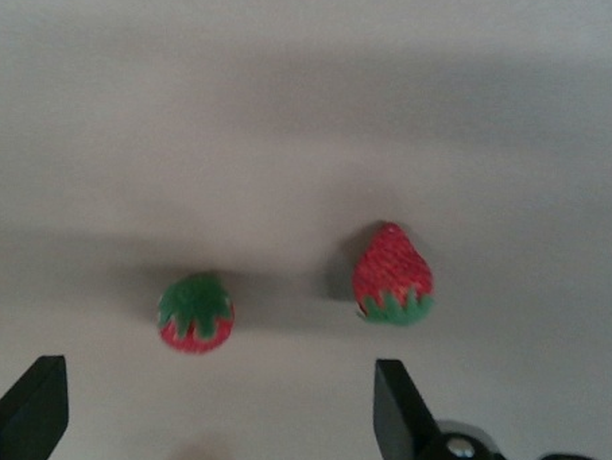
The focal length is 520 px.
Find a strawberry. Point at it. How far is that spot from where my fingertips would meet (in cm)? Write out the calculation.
Where the fingertips would meet: at (226, 368), depth ≈ 16.4 cm
Strawberry: at (390, 274), depth ≈ 19.5 cm
Forward = object depth - fingertip depth = 19.5 - 16.4 = 3.1 cm
Right of the fingertips ≈ 5.9 cm
Down from the fingertips ≈ -2.4 cm
Total distance = sqrt(forward^2 + right^2 + down^2) = sqrt(3.1^2 + 5.9^2 + (-2.4)^2) = 7.1 cm
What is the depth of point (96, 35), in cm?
18.6
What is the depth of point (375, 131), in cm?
19.9
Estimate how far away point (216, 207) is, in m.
0.21
